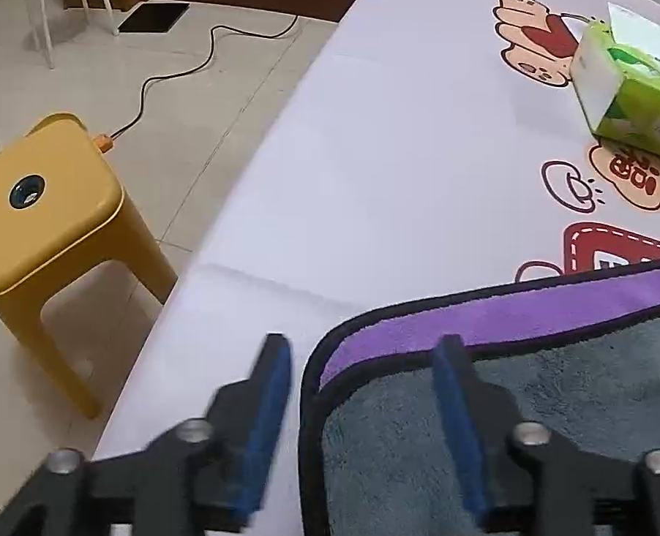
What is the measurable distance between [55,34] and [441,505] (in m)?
2.33

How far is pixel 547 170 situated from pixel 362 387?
0.657 feet

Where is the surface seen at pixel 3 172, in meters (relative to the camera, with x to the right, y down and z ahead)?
(-0.575, -0.153, 0.622)

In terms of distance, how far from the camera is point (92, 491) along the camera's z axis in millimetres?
72

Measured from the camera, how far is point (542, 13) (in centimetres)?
42.1

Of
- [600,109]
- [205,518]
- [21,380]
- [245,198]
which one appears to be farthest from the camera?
[21,380]

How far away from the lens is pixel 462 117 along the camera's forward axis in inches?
11.66

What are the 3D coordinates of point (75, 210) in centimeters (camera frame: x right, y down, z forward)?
(-38.5, -8.0, 59.7)

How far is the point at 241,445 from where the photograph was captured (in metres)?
0.08

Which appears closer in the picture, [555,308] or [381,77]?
[555,308]

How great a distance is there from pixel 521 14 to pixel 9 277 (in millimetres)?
755

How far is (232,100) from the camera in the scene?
1414 mm

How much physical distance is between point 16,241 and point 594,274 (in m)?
0.71

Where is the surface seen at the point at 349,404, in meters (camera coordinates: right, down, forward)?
(0.007, 0.055, 0.176)

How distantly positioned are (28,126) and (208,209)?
85.5 cm

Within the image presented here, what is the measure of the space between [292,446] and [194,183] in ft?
3.77

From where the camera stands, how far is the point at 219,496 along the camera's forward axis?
7.1 cm

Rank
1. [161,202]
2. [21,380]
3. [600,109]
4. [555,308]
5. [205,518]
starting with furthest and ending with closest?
[161,202]
[21,380]
[600,109]
[555,308]
[205,518]

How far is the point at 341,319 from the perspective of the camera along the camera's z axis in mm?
211

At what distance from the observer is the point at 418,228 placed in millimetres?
242

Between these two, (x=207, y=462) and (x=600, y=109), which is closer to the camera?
(x=207, y=462)

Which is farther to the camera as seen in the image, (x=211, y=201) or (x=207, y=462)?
(x=211, y=201)

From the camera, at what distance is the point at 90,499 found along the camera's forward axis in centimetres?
7.0
